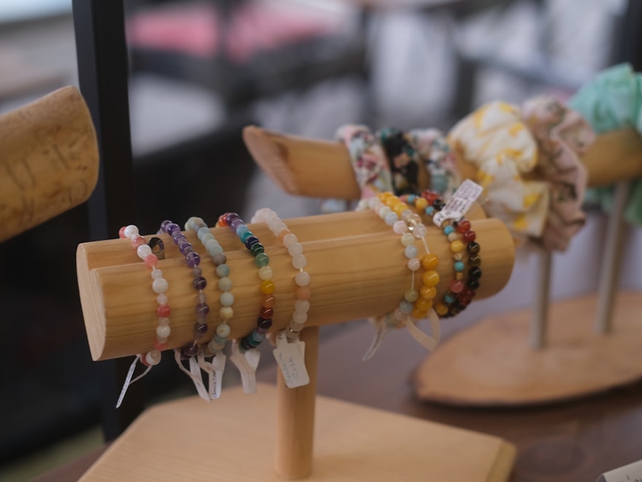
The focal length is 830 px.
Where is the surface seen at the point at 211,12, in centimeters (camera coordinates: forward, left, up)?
(260, 34, 71)

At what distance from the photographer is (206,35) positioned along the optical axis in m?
2.48

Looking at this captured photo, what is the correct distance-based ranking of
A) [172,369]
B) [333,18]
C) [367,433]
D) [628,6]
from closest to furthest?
[367,433], [628,6], [172,369], [333,18]

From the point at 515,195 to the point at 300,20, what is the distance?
2090 millimetres

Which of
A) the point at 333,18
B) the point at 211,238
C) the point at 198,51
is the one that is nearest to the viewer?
the point at 211,238

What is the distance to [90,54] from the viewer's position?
1.87 feet

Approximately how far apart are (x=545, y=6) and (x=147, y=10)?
4.58ft

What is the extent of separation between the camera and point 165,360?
52.6 inches

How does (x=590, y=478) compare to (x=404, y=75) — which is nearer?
(x=590, y=478)

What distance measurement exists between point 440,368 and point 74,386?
647 millimetres

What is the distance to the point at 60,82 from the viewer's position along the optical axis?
1939mm

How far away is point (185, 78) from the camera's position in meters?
2.45

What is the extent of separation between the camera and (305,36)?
258cm

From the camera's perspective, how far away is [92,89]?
58cm

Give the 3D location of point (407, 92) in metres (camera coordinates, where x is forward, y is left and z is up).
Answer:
(3.02, -0.31, 0.54)

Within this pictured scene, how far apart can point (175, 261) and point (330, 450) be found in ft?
0.84

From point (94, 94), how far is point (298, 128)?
2189mm

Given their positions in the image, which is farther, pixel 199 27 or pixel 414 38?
pixel 414 38

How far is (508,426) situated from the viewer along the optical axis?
767mm

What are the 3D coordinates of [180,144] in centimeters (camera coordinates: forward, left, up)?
(134, 23, 16)

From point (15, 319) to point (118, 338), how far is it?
84 centimetres

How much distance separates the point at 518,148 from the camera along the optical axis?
2.20 feet

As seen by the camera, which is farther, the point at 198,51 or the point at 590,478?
the point at 198,51
